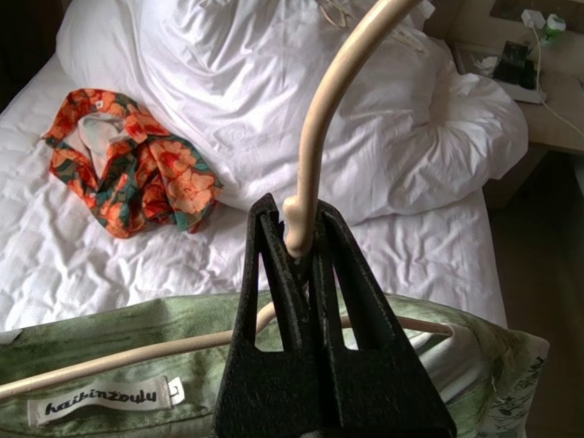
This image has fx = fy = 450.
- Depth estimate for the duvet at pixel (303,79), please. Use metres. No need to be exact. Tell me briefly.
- Relative to the camera, the duvet at pixel (303,79) sits at a depth of 0.84 metres.
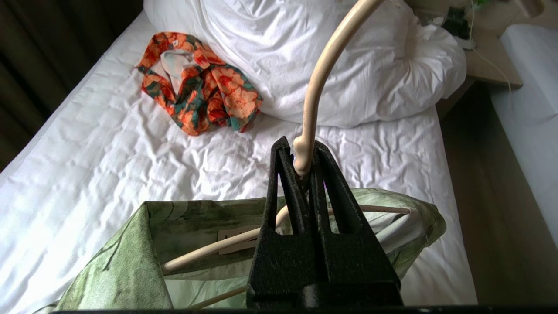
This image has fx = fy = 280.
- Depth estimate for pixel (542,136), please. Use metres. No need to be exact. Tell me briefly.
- Relative to the camera, pixel (542,136) sits at a depth of 1.13 metres.
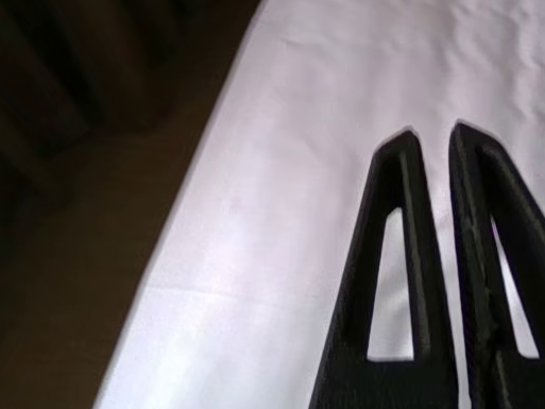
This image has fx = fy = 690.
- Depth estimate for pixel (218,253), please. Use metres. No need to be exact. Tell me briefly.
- Relative to the camera, pixel (218,253) sits at a depth of 0.60 metres.
